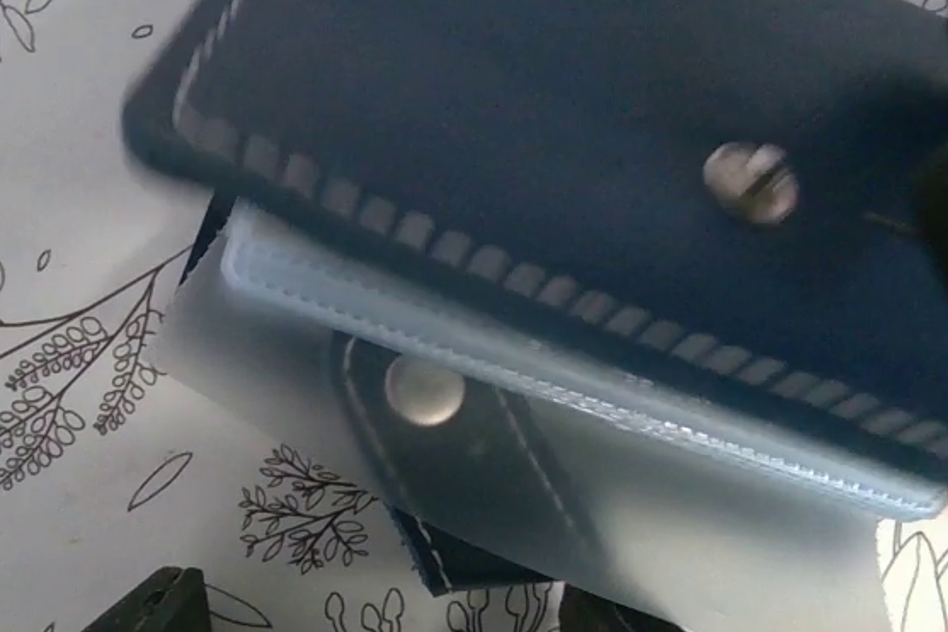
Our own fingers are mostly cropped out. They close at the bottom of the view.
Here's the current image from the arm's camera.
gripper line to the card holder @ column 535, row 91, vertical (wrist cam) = Up: 6.4 centimeters
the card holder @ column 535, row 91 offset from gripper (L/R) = Right: 1.2 centimeters
